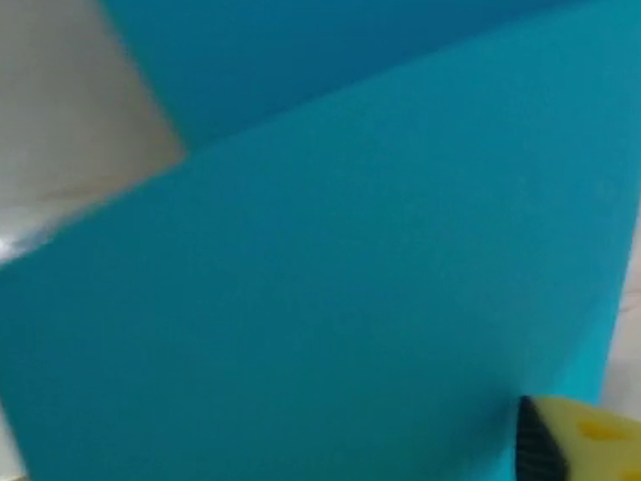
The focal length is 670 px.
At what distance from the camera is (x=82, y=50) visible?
87 millimetres

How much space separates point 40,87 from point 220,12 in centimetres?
2.5

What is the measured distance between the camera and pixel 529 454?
0.09 metres

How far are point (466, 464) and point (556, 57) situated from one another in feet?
0.18

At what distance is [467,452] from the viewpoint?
9.2 centimetres

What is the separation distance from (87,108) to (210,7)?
0.02 metres

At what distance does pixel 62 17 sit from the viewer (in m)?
0.09

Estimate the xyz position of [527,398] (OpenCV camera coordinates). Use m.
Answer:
(0.027, 0.021, 0.088)

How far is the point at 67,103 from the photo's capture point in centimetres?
9.0

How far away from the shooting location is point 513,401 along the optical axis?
0.10 meters

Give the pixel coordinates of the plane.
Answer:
[369,210]

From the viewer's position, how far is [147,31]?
8.6cm

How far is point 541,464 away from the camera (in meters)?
0.08

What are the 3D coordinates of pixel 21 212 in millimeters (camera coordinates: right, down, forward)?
(-41, -4, 96)
